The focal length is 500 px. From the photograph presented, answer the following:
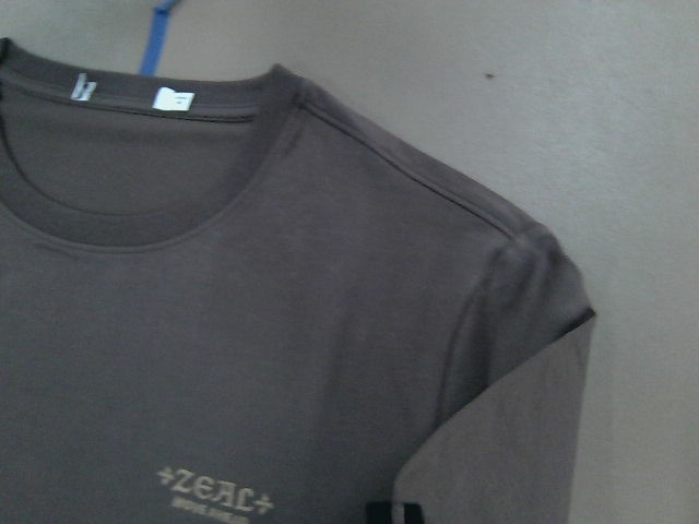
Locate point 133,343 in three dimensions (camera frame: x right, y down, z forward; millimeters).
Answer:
(-106, 41, 247)

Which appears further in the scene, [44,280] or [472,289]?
[44,280]

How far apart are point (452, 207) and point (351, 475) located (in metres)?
0.13

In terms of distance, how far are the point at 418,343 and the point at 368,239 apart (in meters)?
0.06

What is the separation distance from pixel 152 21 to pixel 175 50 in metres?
0.03

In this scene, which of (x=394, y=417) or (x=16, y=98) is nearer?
(x=394, y=417)

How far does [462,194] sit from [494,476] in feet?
0.41

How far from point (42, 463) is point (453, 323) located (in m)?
0.20

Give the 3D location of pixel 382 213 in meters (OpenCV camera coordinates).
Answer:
(0.016, -0.023, 0.246)

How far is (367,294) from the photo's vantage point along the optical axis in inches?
9.36

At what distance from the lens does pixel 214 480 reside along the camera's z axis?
22.7cm

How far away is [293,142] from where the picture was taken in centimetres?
26.1

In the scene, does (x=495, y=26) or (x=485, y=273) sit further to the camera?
(x=495, y=26)

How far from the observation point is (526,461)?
0.21 m

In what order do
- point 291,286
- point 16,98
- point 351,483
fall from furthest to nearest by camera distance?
point 16,98 → point 291,286 → point 351,483

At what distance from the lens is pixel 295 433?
227 mm

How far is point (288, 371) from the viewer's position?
0.769ft

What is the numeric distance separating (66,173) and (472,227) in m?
0.22

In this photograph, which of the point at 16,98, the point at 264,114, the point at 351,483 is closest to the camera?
the point at 351,483

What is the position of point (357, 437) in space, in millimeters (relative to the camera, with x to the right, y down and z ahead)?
(3, 78, 224)

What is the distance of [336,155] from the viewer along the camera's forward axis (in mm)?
256

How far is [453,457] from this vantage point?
0.20 m

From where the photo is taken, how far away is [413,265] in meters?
0.24
